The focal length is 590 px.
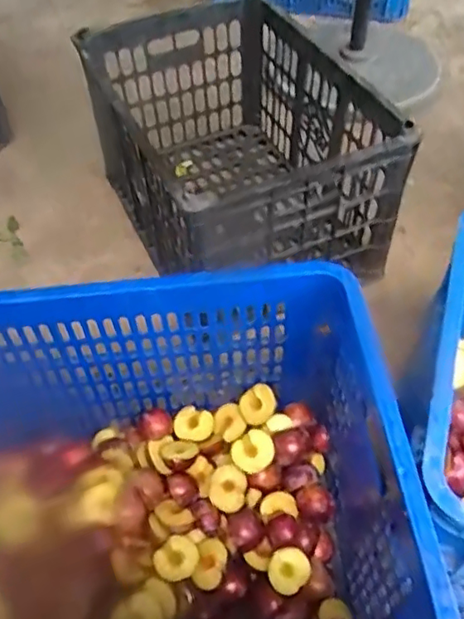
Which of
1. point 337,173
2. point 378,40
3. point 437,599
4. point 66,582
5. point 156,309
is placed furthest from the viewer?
point 378,40

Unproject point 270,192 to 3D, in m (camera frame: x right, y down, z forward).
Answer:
(0.049, -0.149, 0.751)

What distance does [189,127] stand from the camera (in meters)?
1.213

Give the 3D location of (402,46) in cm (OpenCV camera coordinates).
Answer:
(46.3, -71.5, 161.5)

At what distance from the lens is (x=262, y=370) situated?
28.74 inches

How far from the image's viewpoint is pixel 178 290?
23.36 inches

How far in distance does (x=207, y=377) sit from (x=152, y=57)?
65.9 centimetres

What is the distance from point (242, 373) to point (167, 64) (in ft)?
2.209

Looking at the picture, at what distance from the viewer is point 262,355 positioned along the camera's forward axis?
2.287ft

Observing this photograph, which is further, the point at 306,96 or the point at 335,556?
the point at 306,96

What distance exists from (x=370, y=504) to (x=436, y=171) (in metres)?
1.138

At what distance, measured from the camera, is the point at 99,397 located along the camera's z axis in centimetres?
72.8

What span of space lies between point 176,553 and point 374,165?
55.7 centimetres

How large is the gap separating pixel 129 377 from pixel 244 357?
0.139 meters

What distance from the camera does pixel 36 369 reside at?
67.5cm

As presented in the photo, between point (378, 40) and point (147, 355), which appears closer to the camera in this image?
point (147, 355)

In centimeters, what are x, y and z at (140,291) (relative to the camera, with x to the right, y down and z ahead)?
(-9.2, -1.8, 59.0)

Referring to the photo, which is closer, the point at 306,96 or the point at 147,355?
the point at 147,355

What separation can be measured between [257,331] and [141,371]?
14.8 centimetres

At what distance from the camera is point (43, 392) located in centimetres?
71.3

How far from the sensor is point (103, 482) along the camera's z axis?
2.329 ft

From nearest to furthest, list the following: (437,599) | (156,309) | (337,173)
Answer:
(437,599) → (156,309) → (337,173)

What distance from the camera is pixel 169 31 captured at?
109.3 centimetres
